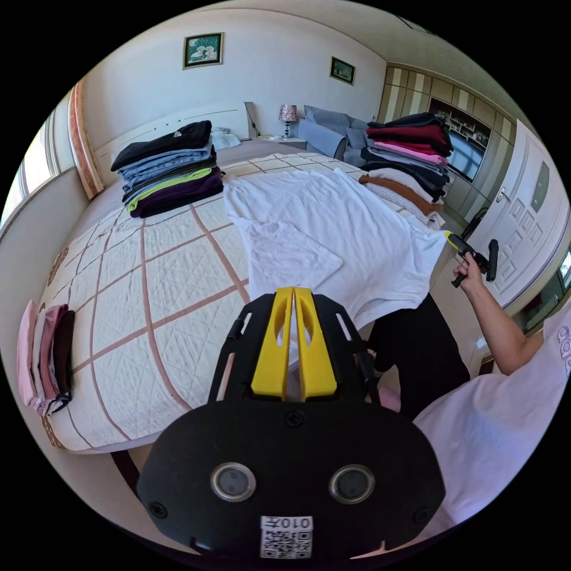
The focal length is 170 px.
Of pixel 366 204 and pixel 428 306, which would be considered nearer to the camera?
pixel 428 306

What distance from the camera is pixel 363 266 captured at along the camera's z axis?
1.190 ft

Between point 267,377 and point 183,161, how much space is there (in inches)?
26.97

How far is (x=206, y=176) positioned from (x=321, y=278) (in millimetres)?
576

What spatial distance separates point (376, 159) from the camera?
0.508 m

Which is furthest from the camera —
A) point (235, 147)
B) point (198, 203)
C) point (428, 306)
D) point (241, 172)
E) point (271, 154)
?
point (235, 147)

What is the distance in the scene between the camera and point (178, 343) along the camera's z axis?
0.769ft

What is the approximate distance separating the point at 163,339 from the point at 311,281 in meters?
0.288

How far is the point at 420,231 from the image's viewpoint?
0.486 meters

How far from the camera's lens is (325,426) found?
0.043 meters

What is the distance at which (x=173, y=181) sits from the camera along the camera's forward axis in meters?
0.443

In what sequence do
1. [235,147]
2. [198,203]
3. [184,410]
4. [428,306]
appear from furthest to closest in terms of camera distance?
[235,147], [198,203], [428,306], [184,410]

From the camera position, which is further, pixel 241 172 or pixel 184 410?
pixel 241 172

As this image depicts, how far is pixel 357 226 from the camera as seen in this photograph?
43.5cm

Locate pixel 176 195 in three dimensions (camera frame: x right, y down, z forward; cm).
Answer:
(-41.2, -35.4, 47.4)

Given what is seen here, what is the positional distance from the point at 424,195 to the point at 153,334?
91.4 cm

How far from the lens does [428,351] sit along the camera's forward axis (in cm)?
29.8

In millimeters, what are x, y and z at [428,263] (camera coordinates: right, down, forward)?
(447, -87, 412)

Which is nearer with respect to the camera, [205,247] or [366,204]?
[205,247]

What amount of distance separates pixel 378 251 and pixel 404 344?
10.33 inches

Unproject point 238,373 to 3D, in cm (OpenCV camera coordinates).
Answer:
(-2.1, 3.6, 6.6)

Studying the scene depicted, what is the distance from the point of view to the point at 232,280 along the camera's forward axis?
30.6cm
